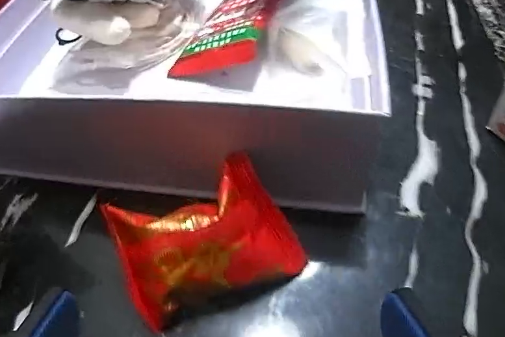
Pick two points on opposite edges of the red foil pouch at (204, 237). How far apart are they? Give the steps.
True size ≈ 6.2 cm
Edge pixels: (123, 271), (278, 207)
Size in the image = sqrt((278 - 123)^2 + (271 - 207)^2) = 168 px
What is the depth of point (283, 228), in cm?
15.0
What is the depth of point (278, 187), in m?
0.165
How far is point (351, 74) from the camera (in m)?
0.175
